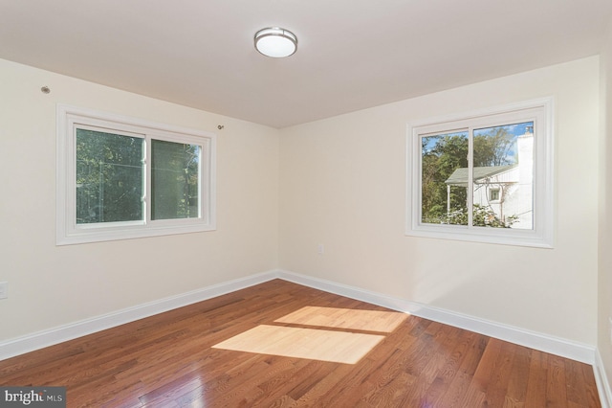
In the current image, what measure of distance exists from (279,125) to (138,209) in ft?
7.46

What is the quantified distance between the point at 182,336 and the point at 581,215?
3.53 meters

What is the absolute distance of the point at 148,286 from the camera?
10.2 feet

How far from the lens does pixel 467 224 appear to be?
114 inches

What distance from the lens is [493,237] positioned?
2656 mm

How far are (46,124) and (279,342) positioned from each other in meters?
2.78

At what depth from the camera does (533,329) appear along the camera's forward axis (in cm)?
243

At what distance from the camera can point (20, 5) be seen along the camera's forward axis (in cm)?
162

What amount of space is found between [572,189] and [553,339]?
4.06ft

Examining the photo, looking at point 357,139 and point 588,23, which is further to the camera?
point 357,139

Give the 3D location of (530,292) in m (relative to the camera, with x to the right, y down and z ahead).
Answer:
(1.93, 0.76, 2.44)

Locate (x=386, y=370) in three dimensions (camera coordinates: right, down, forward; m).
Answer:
(0.61, 1.24, 2.12)

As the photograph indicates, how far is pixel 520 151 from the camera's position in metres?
2.57

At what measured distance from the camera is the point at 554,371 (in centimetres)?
209

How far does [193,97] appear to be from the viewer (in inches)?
121

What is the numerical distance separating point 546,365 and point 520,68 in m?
2.39

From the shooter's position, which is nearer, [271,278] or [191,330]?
[191,330]

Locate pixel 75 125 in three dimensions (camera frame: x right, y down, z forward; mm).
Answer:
(-2160, -729, 2645)

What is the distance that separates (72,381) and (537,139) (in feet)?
13.4

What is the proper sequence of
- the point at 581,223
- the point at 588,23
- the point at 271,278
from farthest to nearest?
the point at 271,278 > the point at 581,223 > the point at 588,23

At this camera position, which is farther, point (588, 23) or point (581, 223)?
point (581, 223)

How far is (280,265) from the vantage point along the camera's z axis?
4.56 m

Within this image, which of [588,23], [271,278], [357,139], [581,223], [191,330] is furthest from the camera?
[271,278]
